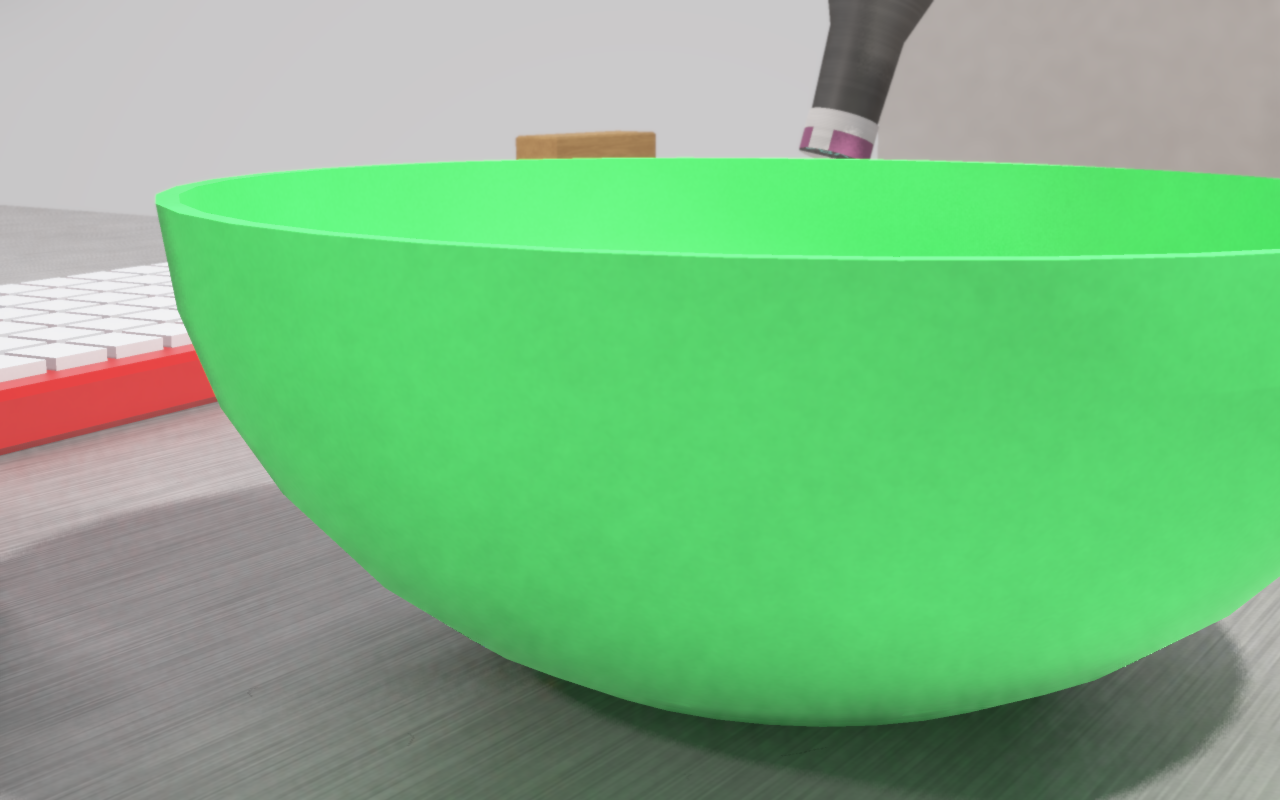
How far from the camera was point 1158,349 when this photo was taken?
0.553 ft

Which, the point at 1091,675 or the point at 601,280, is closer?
the point at 601,280

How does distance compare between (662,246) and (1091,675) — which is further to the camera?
(662,246)

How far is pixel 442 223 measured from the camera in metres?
0.312

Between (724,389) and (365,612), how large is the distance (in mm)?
119

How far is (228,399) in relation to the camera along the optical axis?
0.216 m

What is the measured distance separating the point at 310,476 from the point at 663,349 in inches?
2.25

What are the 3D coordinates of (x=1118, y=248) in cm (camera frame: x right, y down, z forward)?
(8.5, -2.7, 31.0)

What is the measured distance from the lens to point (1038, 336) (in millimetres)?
165

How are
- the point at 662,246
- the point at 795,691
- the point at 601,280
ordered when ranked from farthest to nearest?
the point at 662,246 > the point at 795,691 > the point at 601,280

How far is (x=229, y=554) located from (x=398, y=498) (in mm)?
117

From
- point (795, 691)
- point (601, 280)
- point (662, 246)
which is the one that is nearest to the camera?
point (601, 280)

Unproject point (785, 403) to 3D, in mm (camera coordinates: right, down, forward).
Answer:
(14, 0, 167)

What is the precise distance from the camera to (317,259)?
0.183m

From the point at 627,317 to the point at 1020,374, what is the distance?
1.49 inches

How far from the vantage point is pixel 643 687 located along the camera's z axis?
210 millimetres

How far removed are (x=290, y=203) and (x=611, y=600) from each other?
0.395 feet

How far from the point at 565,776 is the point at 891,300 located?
0.078 metres

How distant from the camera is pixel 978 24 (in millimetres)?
4797

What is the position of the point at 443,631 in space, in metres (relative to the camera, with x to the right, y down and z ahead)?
(-0.029, 0.035, 0.260)

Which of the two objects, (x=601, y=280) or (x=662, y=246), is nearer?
(x=601, y=280)

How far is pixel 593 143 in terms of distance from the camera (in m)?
3.148

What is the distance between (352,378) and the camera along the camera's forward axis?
18.6 centimetres
